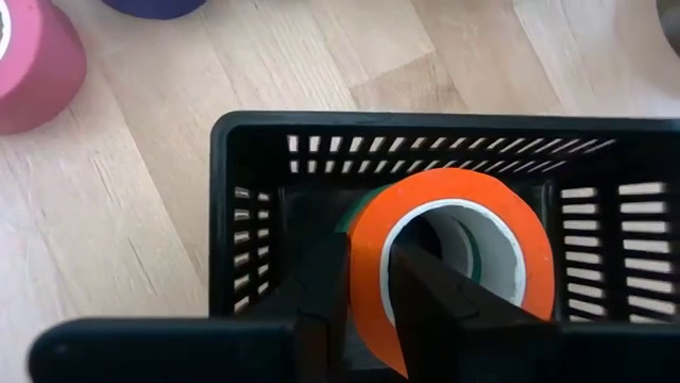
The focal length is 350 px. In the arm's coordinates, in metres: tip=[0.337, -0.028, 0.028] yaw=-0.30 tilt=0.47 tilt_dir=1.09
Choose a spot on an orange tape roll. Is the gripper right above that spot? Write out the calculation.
Orange tape roll: at (461, 195)
Going straight down, the gripper lands at: (372, 250)
Error right in the picture ≈ 0.022 m
Error up in the picture ≈ 0.016 m
Picture right, in the arm's axes = (cos(yaw), sin(yaw)) = (cos(-0.30), sin(-0.30)) = (0.955, -0.296)
Picture up, in the arm's axes = (-sin(yaw), cos(yaw)) = (0.296, 0.955)
Move = error right × picture right + error up × picture up = 0.022 × (0.955, -0.296) + 0.016 × (0.296, 0.955) = (0.026, 0.009) m
New position = tip + move = (0.337, -0.028) + (0.026, 0.009) = (0.363, -0.019) m
Distance to move = √(0.026² + 0.009²) = 0.028 m
Lined up (within 0.02 m)? 0.028 ≥ 0.02, so no
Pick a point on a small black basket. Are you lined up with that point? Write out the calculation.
Small black basket: at (591, 168)
Going straight down, the gripper lands at: (372, 250)
Error right in the picture ≈ 0.094 m
Error up in the picture ≈ 0.031 m
Picture right, in the arm's axes = (cos(yaw), sin(yaw)) = (cos(-0.30), sin(-0.30)) = (0.955, -0.296)
Picture up, in the arm's axes = (-sin(yaw), cos(yaw)) = (0.296, 0.955)
Move = error right × picture right + error up × picture up = 0.094 × (0.955, -0.296) + 0.031 × (0.296, 0.955) = (0.099, 0.002) m
New position = tip + move = (0.337, -0.028) + (0.099, 0.002) = (0.436, -0.026) m
Distance to move = √(0.099² + 0.002²) = 0.099 m
Lined up (within 0.02 m)? 0.099 ≥ 0.02, so no
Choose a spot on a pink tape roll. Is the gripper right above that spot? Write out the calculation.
Pink tape roll: at (44, 64)
Going straight down, the gripper lands at: (372, 250)
Error right in the picture ≈ -0.115 m
Error up in the picture ≈ 0.065 m
Picture right, in the arm's axes = (cos(yaw), sin(yaw)) = (cos(-0.30), sin(-0.30)) = (0.955, -0.296)
Picture up, in the arm's axes = (-sin(yaw), cos(yaw)) = (0.296, 0.955)
Move = error right × picture right + error up × picture up = -0.115 × (0.955, -0.296) + 0.065 × (0.296, 0.955) = (-0.091, 0.096) m
New position = tip + move = (0.337, -0.028) + (-0.091, 0.096) = (0.246, 0.068) m
Distance to move = √((-0.091)² + 0.096²) = 0.132 m
Lined up (within 0.02 m)? 0.132 ≥ 0.02, so no
